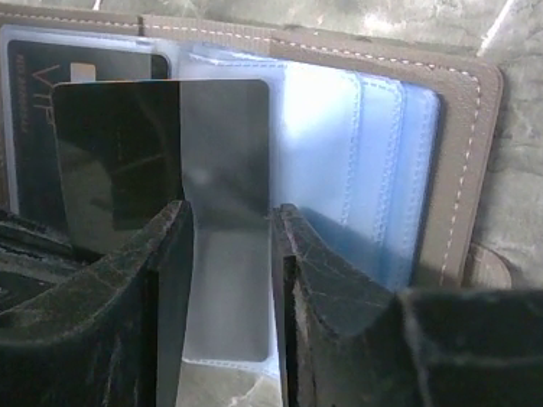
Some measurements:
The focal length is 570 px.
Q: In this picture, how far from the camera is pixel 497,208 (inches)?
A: 5.0
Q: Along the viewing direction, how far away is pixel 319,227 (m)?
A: 0.147
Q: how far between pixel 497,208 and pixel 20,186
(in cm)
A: 14.8
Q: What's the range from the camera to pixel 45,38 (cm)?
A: 16.6
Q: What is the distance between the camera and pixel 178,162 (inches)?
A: 6.5
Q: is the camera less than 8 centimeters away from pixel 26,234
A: No
